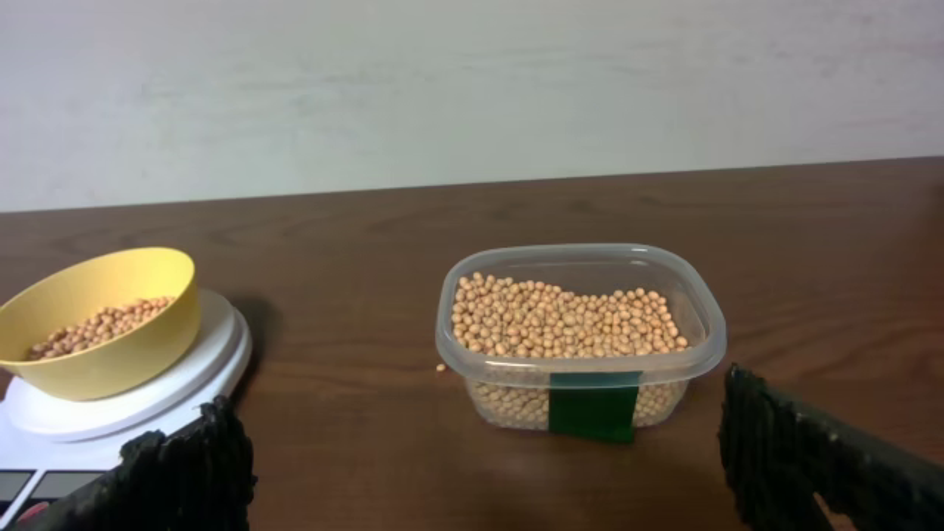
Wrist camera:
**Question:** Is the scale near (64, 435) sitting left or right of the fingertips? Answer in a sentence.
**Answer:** For alignment with the scale near (64, 435), the direction of travel is left.

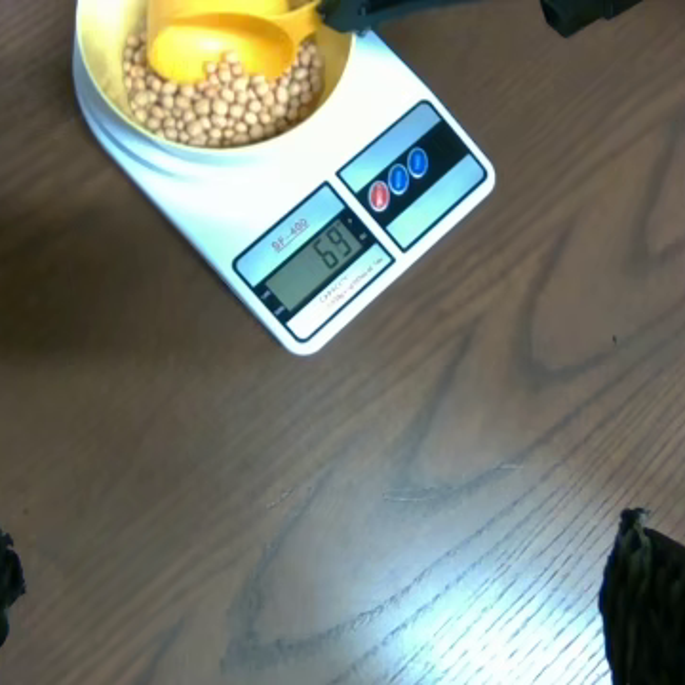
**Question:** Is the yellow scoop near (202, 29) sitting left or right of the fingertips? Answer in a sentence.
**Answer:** For alignment with the yellow scoop near (202, 29), the direction of travel is left.

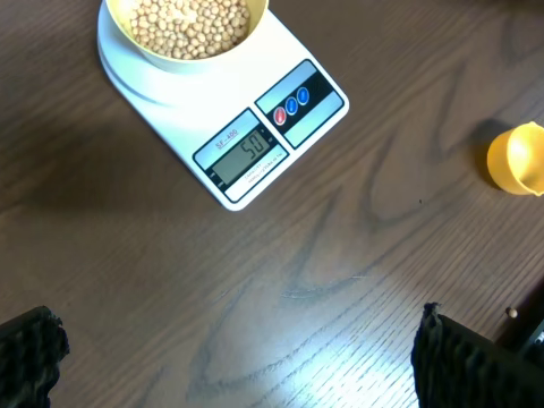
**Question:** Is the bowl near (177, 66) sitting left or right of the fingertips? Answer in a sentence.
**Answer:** For alignment with the bowl near (177, 66), the direction of travel is left.

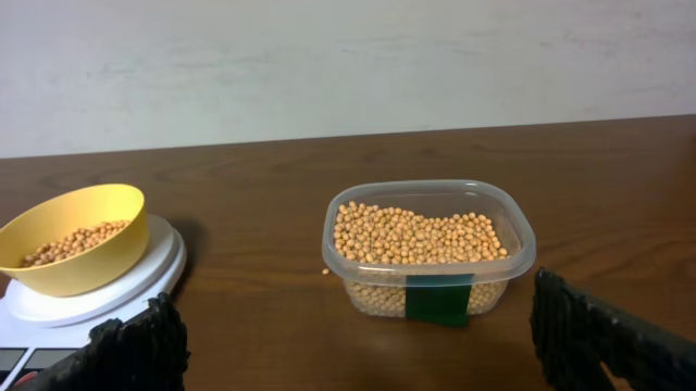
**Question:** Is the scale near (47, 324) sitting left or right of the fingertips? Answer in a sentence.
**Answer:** For alignment with the scale near (47, 324), the direction of travel is left.

